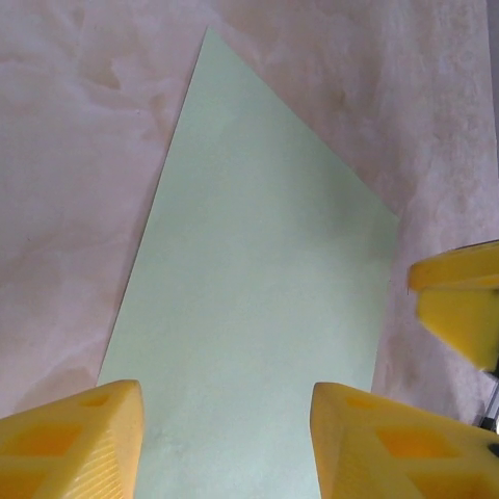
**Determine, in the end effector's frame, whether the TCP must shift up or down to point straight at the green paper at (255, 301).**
down

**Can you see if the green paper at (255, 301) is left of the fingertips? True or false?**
false

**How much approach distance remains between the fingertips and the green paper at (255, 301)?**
8.7 cm

